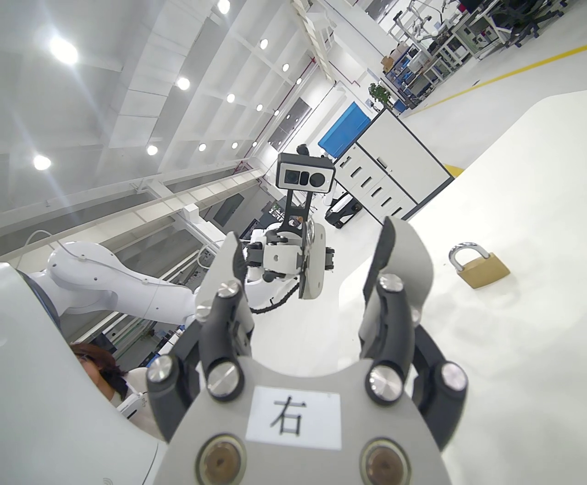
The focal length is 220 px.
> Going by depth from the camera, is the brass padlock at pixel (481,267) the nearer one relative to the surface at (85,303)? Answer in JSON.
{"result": true}
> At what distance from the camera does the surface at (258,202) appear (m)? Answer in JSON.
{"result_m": 7.931}
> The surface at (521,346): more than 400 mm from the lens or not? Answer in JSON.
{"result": false}
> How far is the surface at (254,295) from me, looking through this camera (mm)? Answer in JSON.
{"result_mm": 497}
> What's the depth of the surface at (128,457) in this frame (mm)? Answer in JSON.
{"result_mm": 268}
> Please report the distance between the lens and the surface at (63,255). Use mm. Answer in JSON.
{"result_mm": 423}
